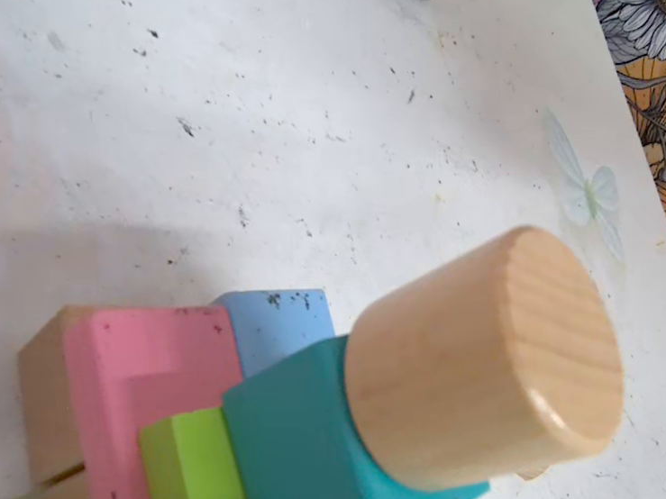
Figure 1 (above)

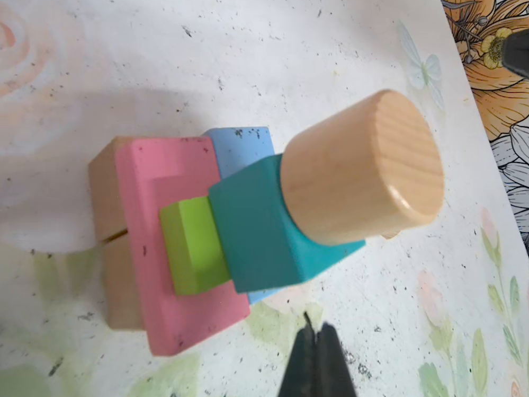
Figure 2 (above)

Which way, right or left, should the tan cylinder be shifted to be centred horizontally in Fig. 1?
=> Left.
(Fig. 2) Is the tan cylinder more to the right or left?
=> Right.
